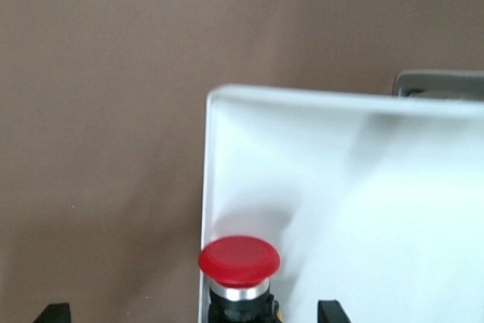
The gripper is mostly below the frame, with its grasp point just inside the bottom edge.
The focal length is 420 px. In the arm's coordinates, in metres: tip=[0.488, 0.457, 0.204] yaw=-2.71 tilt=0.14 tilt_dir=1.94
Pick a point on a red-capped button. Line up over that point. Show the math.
Red-capped button: at (239, 263)
Where the gripper would land: (199, 258)
Offset right in the picture ~ 0.019 m
Offset up in the picture ~ -0.001 m
Picture right, in the arm's axes = (cos(yaw), sin(yaw)) = (cos(-2.71), sin(-2.71)) = (-0.908, -0.418)
Picture up, in the arm's axes = (-sin(yaw), cos(yaw)) = (0.418, -0.908)
Move = offset right * picture right + offset up * picture up = 0.019 * (-0.908, -0.418) + (-0.001) * (0.418, -0.908) = (-0.018, -0.007) m
New position = tip + move = (0.488, 0.457) + (-0.018, -0.007) = (0.470, 0.450) m
Length of the move = sqrt((-0.018)**2 + (-0.007)**2) = 0.019 m
Lined up before the move (within 0.02 m)? 0.019 < 0.02, so yes
